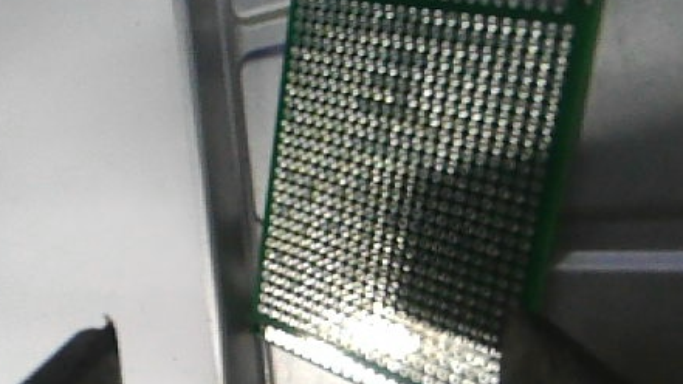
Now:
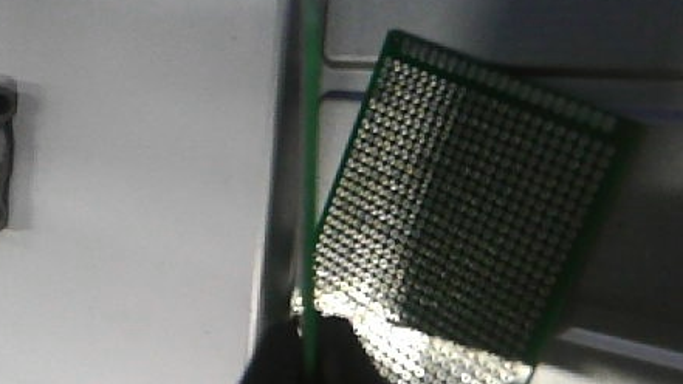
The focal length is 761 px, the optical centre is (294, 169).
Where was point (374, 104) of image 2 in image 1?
[296, 52]
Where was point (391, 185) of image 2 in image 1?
[333, 139]
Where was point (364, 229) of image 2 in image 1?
[315, 198]
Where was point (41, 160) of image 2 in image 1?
out of view
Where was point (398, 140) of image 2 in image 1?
[331, 85]
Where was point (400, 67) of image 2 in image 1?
[316, 2]
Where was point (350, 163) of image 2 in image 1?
[285, 126]
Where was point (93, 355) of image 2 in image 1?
out of view
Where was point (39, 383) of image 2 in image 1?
out of view
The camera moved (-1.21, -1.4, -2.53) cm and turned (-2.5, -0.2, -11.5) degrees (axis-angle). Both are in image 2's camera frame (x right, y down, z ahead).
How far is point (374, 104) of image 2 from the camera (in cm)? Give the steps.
In image 1: (296, 52)
Lens distortion: small
With the camera's turn undone = (296, 52) rotated by (2.5, 0.2, 11.5) degrees = (325, 21)
Disparity in y = 21 - 104 = -83 px
Pixels from centre = 21 - 169 = -148 px
Depth = (focal length * move down - pixels from centre * move ahead) / disparity = (761 * (-1.4) - (-148) * (-2.53)) / (-83) = (-1065.4 - 374.44) / (-83) = -1439.84 / (-83) = 17.3 cm
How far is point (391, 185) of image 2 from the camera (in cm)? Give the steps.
In image 1: (333, 139)
Lens distortion: small
With the camera's turn undone = (333, 139) rotated by (2.5, 0.2, 11.5) degrees = (344, 115)
Disparity in y = 115 - 185 = -70 px
Pixels from centre = 115 - 169 = -54 px
Depth = (focal length * move down - pixels from centre * move ahead) / disparity = (761 * (-1.4) - (-54) * (-2.53)) / (-70) = (-1065.4 - 136.62) / (-70) = -1202.02 / (-70) = 17.2 cm
